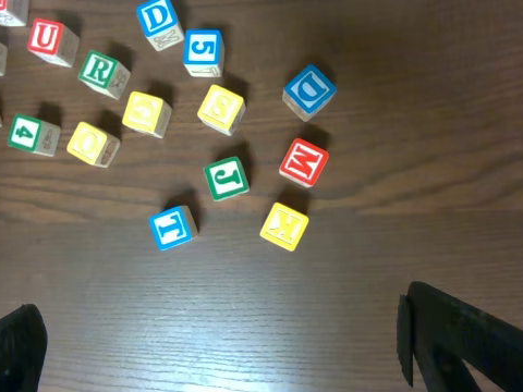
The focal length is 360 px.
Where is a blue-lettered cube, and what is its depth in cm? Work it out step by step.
Pixel: (173, 227)
Opposite edges: (154, 234), (192, 220)
Apparent size = sqrt((192 - 154)^2 + (234 - 220)^2) = 40 px
Real size: about 3.5 cm
Distance from the camera = focal length * real size / apparent size = 360 * 3.5 / 40 = 31.5 cm
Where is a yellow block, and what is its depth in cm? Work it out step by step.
Pixel: (284, 227)
Opposite edges: (267, 219), (302, 235)
Apparent size = sqrt((302 - 267)^2 + (235 - 219)^2) = 38 px
Real size: about 3.0 cm
Distance from the camera = focal length * real size / apparent size = 360 * 3.0 / 38 = 28.4 cm
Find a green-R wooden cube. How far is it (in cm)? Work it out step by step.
Pixel: (105, 75)
Opposite edges: (96, 91), (112, 58)
Apparent size = sqrt((112 - 96)^2 + (91 - 58)^2) = 37 px
Real size: about 3.1 cm
Distance from the camera = focal length * real size / apparent size = 360 * 3.1 / 37 = 30.2 cm
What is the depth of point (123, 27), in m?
0.338
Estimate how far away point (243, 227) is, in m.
0.317
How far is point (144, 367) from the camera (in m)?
0.328
